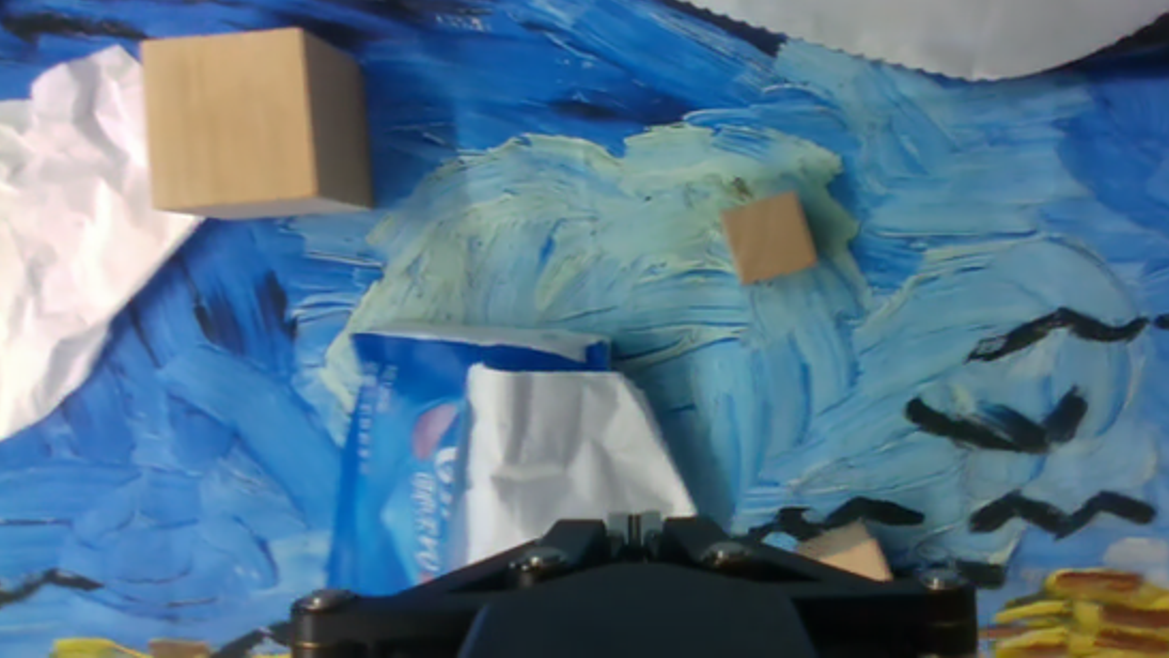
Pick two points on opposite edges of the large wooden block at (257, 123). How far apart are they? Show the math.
Actual size ≈ 7.8 cm
Endpoints: (148, 132), (366, 115)
Size in the image = √((366 − 148)² + (132 − 115)²) = 219 px
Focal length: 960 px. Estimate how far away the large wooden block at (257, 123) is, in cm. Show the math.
Distance from the camera = focal length × actual size ÷ size in the image = 960 × 7.8 ÷ 219 = 34.2 cm
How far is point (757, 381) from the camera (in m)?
0.390
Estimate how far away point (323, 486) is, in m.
0.395
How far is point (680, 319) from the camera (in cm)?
39.1
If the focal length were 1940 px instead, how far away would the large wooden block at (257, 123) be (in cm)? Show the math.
Distance from the camera = focal length × actual size ÷ size in the image = 1940 × 7.8 ÷ 219 = 69.1 cm
